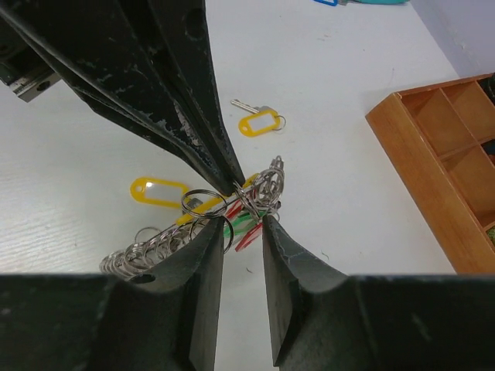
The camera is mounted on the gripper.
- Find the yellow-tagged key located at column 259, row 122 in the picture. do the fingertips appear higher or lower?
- Lower.
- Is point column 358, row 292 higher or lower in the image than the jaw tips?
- Lower.
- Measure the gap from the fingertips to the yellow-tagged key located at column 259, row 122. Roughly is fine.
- 186 mm.
